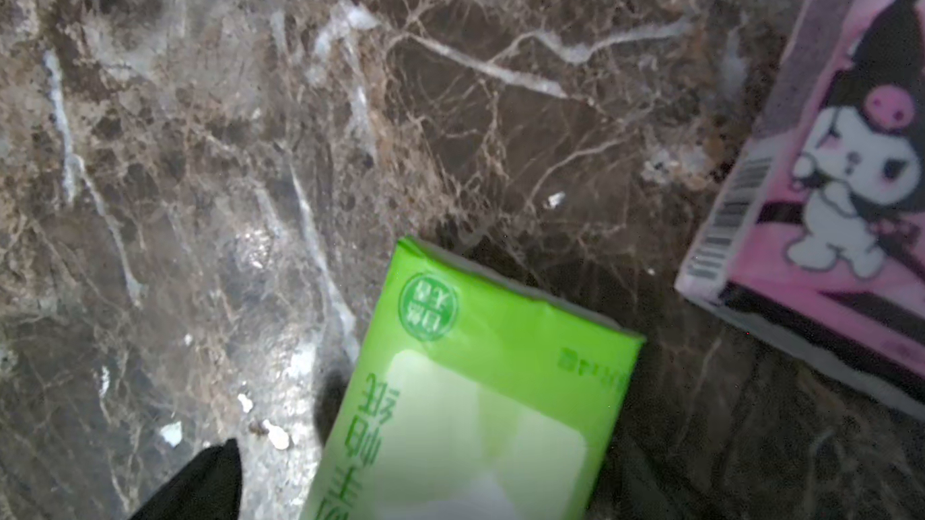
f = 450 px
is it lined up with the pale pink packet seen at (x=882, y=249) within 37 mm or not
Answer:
no
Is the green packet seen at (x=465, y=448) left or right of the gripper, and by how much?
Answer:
right: 8 mm
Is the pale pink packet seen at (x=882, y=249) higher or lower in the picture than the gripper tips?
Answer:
higher
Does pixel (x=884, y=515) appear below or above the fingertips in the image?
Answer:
below
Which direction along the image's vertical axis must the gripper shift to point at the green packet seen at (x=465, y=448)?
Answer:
up
